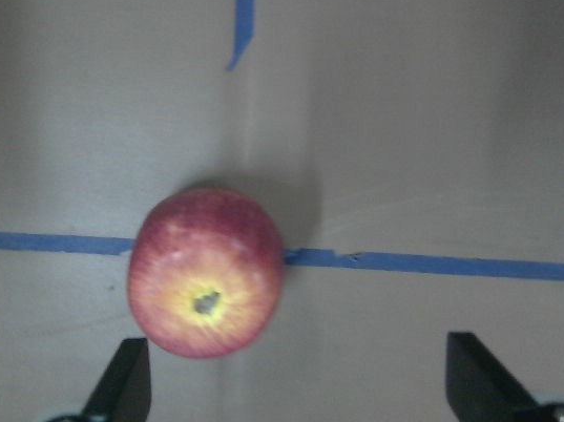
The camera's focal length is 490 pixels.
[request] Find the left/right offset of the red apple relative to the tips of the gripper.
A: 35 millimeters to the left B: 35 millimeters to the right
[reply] A
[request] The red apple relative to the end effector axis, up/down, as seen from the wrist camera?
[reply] 7 millimeters up
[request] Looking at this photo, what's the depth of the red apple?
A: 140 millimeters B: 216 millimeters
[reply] B
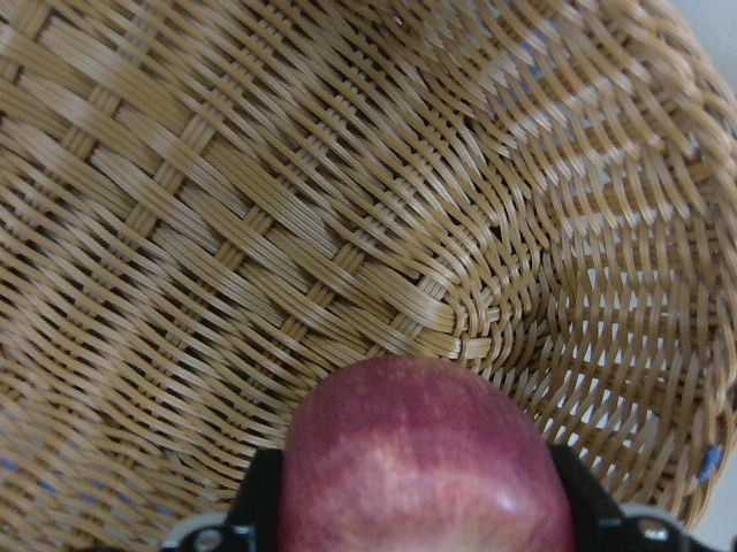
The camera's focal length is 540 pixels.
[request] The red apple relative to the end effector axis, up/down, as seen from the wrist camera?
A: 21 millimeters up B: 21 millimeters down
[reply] A
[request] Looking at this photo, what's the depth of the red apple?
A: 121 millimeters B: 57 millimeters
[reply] A
